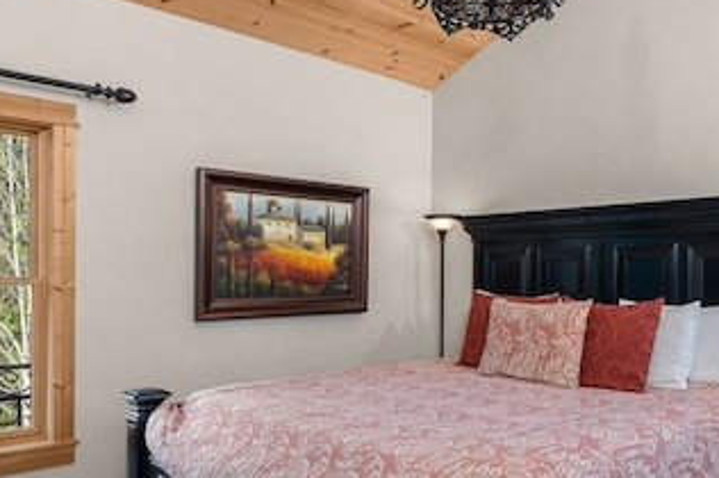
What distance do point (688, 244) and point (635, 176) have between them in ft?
1.88

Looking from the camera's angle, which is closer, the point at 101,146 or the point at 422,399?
the point at 422,399

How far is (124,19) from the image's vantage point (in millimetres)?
3621

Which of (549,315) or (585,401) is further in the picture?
(549,315)

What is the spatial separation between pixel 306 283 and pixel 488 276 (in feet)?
3.65

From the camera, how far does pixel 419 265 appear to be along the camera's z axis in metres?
4.73

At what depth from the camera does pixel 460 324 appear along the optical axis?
4.57 meters

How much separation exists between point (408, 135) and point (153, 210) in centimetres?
183

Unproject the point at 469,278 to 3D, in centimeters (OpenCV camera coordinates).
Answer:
(76, 27, 453)

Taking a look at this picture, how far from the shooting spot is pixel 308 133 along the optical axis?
4.24 metres

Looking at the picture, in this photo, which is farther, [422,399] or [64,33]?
[64,33]

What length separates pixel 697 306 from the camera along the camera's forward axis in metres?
2.94

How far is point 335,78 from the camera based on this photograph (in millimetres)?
4373

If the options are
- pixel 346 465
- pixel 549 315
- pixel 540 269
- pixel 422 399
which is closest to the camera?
pixel 346 465

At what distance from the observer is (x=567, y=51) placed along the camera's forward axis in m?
3.99

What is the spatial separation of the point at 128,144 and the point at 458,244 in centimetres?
212

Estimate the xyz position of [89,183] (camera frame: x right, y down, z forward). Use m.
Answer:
(-1.22, -0.25, 3.50)

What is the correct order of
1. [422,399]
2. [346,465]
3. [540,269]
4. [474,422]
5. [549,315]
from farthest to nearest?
[540,269] > [549,315] > [422,399] > [474,422] > [346,465]

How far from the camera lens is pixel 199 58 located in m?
3.84

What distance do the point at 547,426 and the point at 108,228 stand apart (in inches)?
92.9

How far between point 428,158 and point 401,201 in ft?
1.38

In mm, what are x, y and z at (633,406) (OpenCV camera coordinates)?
(1048, 641, 2415)

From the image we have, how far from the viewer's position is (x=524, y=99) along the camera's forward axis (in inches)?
167
